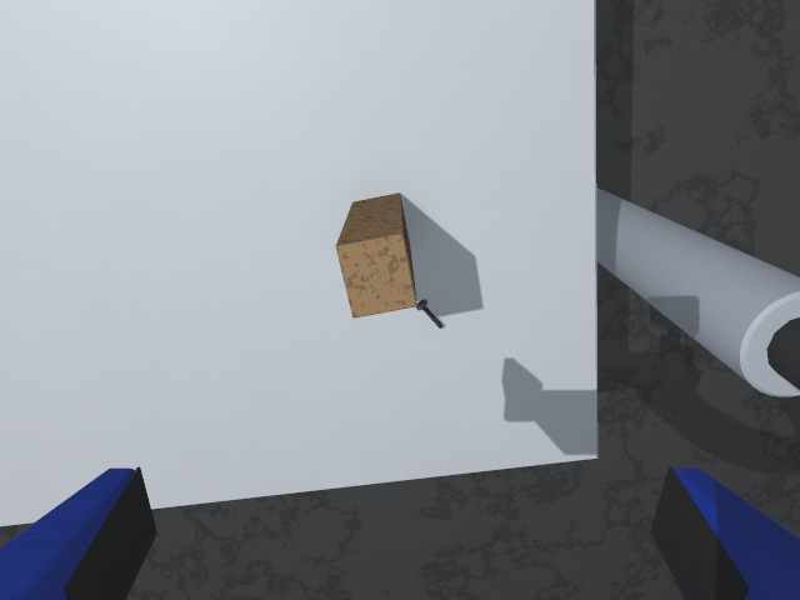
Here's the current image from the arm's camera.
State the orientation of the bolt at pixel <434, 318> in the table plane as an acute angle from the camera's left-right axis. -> 50°
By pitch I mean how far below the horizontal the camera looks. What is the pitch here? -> 70°
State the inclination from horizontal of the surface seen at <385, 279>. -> 0°
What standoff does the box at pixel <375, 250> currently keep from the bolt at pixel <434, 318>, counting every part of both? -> 42 mm
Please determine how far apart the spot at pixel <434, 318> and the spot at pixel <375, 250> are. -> 153 mm
